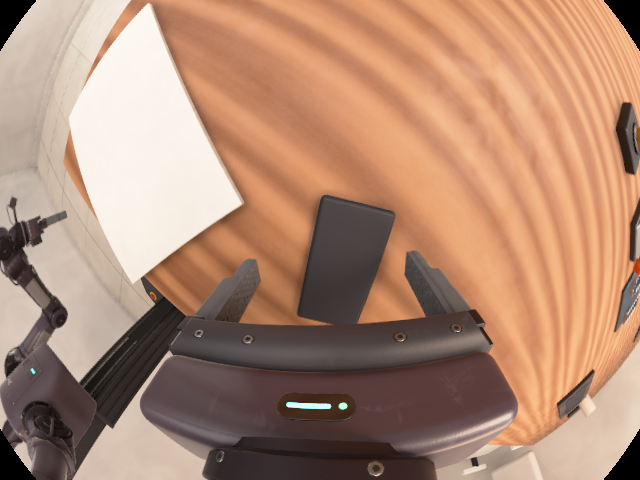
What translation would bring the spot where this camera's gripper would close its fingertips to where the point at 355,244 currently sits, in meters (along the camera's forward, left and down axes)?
(0.012, -0.020, -0.017)

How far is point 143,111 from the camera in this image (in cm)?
14.7

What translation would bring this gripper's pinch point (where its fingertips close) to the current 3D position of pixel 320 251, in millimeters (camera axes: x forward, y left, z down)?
(17, 8, -11)

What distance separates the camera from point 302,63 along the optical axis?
13.5 cm

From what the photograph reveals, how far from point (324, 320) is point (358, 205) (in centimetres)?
11.3

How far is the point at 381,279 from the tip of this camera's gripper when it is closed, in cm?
5.7

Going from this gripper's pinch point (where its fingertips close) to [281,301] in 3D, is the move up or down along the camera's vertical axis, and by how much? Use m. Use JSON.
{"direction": "down", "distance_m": 0.040}

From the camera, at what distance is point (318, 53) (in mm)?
131

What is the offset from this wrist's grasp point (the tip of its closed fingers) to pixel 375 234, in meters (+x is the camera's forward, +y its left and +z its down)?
(0.008, -0.035, -0.024)

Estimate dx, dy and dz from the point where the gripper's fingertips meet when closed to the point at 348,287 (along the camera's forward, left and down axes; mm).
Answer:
(27, -16, 21)

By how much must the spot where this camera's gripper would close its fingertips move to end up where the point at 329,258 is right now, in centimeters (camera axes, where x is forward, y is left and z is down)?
(1.9, 0.0, -0.5)

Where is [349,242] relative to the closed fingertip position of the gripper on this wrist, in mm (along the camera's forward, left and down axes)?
(12, -15, -18)

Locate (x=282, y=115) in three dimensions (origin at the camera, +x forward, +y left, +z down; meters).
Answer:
(0.152, 0.029, -0.096)

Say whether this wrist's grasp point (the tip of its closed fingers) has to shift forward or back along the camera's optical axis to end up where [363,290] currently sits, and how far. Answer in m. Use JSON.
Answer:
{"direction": "forward", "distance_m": 0.026}

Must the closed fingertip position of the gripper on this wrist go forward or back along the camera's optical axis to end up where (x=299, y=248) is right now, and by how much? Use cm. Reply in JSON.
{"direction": "forward", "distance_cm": 2.7}

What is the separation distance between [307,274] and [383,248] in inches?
2.64

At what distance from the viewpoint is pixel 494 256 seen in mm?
173

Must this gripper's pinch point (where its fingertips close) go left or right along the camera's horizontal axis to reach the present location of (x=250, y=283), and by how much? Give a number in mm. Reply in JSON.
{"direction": "left", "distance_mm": 56}

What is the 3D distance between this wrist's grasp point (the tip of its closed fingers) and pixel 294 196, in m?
0.063

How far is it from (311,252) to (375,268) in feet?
0.179
